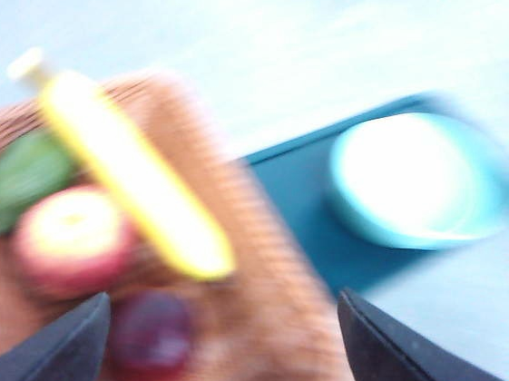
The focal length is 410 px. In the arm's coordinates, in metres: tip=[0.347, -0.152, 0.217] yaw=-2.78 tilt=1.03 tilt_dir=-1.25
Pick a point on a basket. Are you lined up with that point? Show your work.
Basket: pixel (269, 359)
Going straight down, the gripper lands: below the picture
Error right in the picture ≈ 0.040 m
Error up in the picture ≈ 0.038 m
Picture right, in the arm's axes = (cos(yaw), sin(yaw)) = (cos(-2.78), sin(-2.78)) = (-0.935, -0.354)
Picture up, in the arm's axes = (-sin(yaw), cos(yaw)) = (0.354, -0.935)
Move = error right · picture right + error up · picture up = 0.040 · (-0.935, -0.354) + 0.038 · (0.354, -0.935) = (-0.024, -0.050) m
New position = tip + move = (0.347, -0.152) + (-0.024, -0.050) = (0.323, -0.202) m
Distance to move = √((-0.024)² + (-0.050)²) = 0.055 m
Lined up (within 0.02 m)? 0.055 ≥ 0.02, so no
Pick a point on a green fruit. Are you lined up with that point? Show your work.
Green fruit: pixel (34, 167)
Going straight down, the gripper lands: below the picture
Error right in the picture ≈ -0.132 m
Error up in the picture ≈ 0.154 m
Picture right, in the arm's axes = (cos(yaw), sin(yaw)) = (cos(-2.78), sin(-2.78)) = (-0.935, -0.354)
Picture up, in the arm's axes = (-sin(yaw), cos(yaw)) = (0.354, -0.935)
Move = error right · picture right + error up · picture up = -0.132 · (-0.935, -0.354) + 0.154 · (0.354, -0.935) = (0.178, -0.097) m
New position = tip + move = (0.347, -0.152) + (0.178, -0.097) = (0.525, -0.249) m
Distance to move = √(0.178² + (-0.097)²) = 0.203 m
Lined up (within 0.02 m)? 0.203 ≥ 0.02, so no
